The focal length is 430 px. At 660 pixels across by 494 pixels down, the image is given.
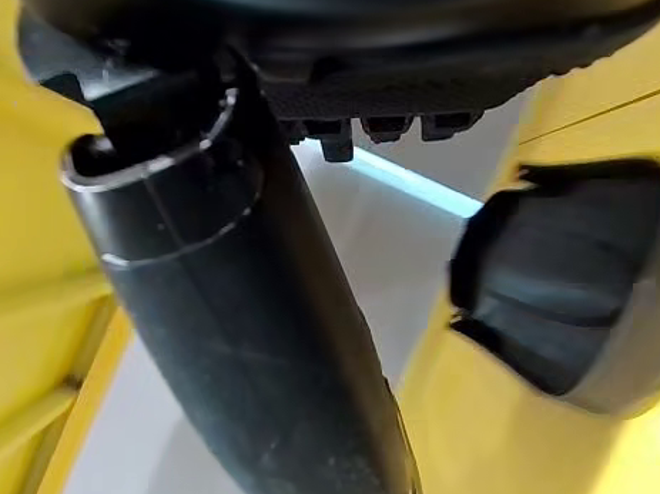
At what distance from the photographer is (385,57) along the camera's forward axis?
57 millimetres

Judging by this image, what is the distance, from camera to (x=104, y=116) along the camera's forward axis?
0.203ft

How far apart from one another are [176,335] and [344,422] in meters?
0.039

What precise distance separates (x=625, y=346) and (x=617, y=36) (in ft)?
0.735

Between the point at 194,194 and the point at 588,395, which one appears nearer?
the point at 194,194

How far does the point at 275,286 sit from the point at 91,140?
3.8cm

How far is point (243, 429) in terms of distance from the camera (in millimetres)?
85

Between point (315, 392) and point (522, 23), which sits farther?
point (315, 392)

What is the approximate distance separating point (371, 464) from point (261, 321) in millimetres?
47

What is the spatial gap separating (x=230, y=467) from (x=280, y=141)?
69 millimetres

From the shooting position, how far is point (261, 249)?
0.072 m

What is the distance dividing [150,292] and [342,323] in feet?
0.119

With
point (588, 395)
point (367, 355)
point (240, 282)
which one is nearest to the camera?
point (240, 282)

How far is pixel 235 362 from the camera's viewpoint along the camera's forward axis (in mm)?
78

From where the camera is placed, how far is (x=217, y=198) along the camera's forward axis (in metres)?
0.066

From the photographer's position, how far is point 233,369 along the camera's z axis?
7.8 cm

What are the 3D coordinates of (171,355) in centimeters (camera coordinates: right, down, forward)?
(-2.8, 1.9, 7.8)

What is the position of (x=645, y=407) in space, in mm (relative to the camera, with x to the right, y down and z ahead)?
(171, 87, 234)

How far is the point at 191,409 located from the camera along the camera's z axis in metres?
0.085

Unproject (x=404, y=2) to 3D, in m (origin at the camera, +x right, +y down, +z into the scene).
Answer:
(0.009, -0.029, 0.049)

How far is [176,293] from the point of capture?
0.072m

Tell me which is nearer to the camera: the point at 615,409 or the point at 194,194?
the point at 194,194

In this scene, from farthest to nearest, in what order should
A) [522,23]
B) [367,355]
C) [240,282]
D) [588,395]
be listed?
[588,395] → [367,355] → [240,282] → [522,23]
